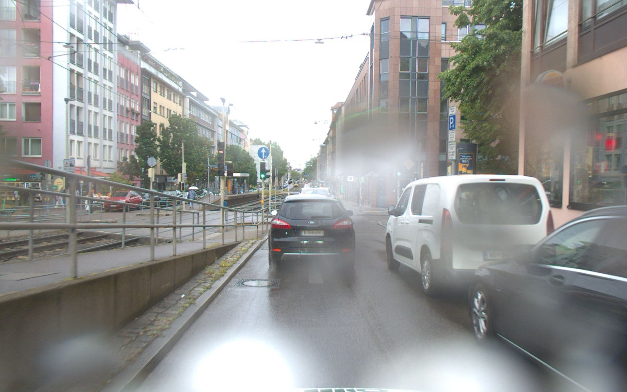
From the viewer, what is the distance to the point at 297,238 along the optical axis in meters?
9.90

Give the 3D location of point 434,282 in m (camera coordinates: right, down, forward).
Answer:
(1.76, 1.30, 8.02)

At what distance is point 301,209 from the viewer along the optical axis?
32.9ft

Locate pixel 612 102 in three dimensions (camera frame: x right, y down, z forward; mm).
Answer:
(6686, -1963, 11985)

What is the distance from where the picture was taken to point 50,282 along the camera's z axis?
418 cm

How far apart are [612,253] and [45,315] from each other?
3.94m

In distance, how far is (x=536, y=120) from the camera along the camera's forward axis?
13728mm

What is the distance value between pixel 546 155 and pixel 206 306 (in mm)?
9545

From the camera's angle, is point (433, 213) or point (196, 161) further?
point (196, 161)

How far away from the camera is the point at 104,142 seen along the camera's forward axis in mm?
53392

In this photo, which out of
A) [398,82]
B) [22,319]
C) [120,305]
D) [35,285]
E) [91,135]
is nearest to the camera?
[22,319]

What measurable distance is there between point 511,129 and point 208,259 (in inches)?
1212

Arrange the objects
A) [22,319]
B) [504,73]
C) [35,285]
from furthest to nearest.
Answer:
[504,73] → [35,285] → [22,319]

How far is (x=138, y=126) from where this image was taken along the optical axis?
57081 mm

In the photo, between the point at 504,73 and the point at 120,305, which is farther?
the point at 504,73

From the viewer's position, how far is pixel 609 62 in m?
10.1

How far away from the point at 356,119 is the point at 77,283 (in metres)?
59.5

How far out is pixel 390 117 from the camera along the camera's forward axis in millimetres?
45653

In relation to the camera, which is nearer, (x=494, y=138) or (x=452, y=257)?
(x=452, y=257)

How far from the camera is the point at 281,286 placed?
32.0ft

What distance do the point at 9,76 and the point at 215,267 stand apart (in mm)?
44152

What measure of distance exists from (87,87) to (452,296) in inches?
1912

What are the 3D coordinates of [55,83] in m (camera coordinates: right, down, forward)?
(-22.35, -8.86, 44.83)
